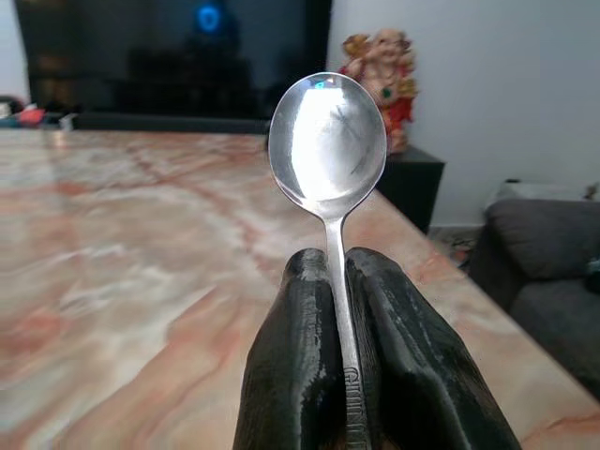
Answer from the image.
- the polished silver spoon @ <328, 150> camera distance: 12.9 cm
- the polished silver spoon @ <328, 150> to pixel <139, 395> straight line: 17.5 cm
- pixel <98, 273> minus pixel <391, 348> depth: 25.4 cm
- pixel <394, 91> compared to pixel <512, 370>, nearer: pixel <512, 370>
- nearer item, pixel <197, 186> vs pixel <139, 395>: pixel <139, 395>
- viewer distance to pixel <478, 310>: 30.8 cm
